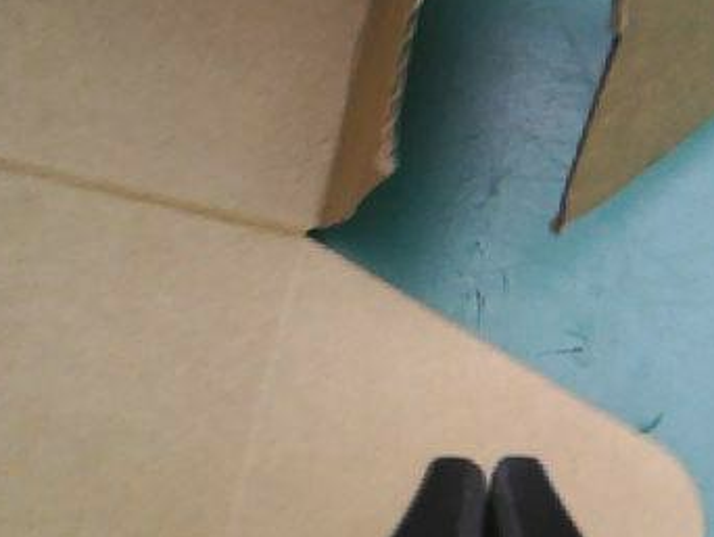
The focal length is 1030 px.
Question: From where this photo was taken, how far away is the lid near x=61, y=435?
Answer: 23.2 centimeters

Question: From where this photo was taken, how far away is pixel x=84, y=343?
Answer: 23.6 centimeters

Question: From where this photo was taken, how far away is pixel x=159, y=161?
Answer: 24.2 centimeters

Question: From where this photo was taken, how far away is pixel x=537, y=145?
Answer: 23.6 centimeters

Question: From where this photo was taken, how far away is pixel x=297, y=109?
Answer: 24.2 centimeters

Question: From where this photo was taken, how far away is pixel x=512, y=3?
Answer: 24.3 centimeters

